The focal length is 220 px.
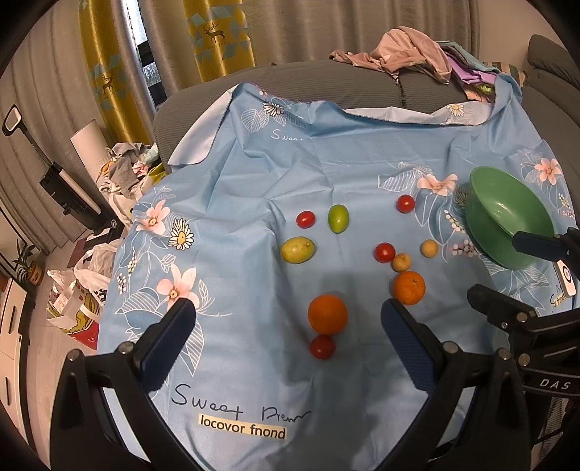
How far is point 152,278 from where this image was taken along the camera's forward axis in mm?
316

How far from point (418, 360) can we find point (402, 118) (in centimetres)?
66.1

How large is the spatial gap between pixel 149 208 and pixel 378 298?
493 millimetres

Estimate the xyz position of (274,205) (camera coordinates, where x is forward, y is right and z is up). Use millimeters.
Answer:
(353, -26, 49)

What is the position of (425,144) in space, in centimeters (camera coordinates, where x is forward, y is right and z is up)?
(47.3, 35.8, 24.4)

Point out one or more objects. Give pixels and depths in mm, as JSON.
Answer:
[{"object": "small red cherry tomato", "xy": [322, 346], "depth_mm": 211}]

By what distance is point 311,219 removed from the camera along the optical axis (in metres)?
0.343

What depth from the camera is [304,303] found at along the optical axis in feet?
0.878

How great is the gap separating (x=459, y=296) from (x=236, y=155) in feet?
1.755

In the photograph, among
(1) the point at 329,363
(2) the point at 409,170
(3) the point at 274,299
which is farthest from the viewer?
(2) the point at 409,170

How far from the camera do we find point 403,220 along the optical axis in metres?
0.333

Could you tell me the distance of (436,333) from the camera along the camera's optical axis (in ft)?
0.617

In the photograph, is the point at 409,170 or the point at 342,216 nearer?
the point at 342,216

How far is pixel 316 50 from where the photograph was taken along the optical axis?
0.733 m

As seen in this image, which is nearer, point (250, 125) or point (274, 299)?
point (274, 299)

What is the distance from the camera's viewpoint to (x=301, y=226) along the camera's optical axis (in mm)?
346

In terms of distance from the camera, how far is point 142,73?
2.025 feet

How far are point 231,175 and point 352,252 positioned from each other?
318mm
